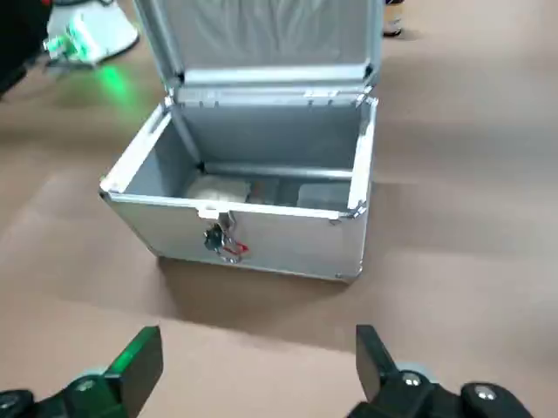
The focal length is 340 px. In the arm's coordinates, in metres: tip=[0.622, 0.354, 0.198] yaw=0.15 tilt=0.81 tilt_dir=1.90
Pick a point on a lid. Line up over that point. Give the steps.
Lid: pixel (206, 43)
Spot straight below the gripper: (308, 398)
Offset right in the image: about -0.078 m
Offset up in the image: about 0.331 m
Image right, in the arm's axes = (cos(yaw), sin(yaw)) = (cos(0.15), sin(0.15)) = (0.989, 0.149)
Image up, in the arm's axes = (-sin(yaw), cos(yaw)) = (-0.149, 0.989)
Move = offset right * image right + offset up * image up = -0.078 * (0.989, 0.149) + 0.331 * (-0.149, 0.989) = (-0.126, 0.316) m
Goal = tip + move = (0.622, 0.354) + (-0.126, 0.316) = (0.496, 0.670) m
Length of the move = sqrt((-0.126)^2 + 0.316^2) = 0.340 m
Lined up already (within 0.02 m)? 0.340 >= 0.02, so no
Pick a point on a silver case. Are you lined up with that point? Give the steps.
Silver case: pixel (282, 117)
Spot straight below the gripper: (308, 398)
Offset right in the image: about -0.005 m
Offset up in the image: about 0.273 m
Image right, in the arm's axes = (cos(yaw), sin(yaw)) = (cos(0.15), sin(0.15)) = (0.989, 0.149)
Image up, in the arm's axes = (-sin(yaw), cos(yaw)) = (-0.149, 0.989)
Move = offset right * image right + offset up * image up = -0.005 * (0.989, 0.149) + 0.273 * (-0.149, 0.989) = (-0.046, 0.269) m
Goal = tip + move = (0.622, 0.354) + (-0.046, 0.269) = (0.576, 0.623) m
Length of the move = sqrt((-0.046)^2 + 0.269^2) = 0.273 m
Lined up (within 0.02 m)? 0.273 >= 0.02, so no
